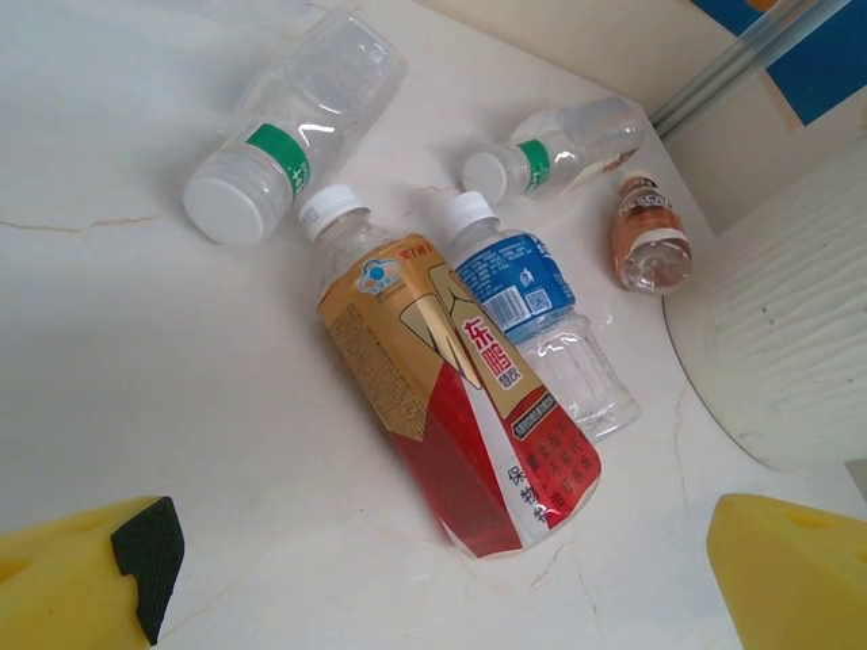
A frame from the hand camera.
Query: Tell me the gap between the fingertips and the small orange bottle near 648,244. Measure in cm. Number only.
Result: 38
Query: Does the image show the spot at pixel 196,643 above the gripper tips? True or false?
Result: False.
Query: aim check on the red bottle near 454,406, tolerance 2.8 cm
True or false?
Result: False.
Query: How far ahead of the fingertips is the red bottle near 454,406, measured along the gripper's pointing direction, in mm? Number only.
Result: 110
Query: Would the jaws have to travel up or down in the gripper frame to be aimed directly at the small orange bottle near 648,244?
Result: down
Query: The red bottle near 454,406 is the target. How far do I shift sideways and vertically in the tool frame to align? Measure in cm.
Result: right by 1 / down by 5
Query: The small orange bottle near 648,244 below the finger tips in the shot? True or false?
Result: False.
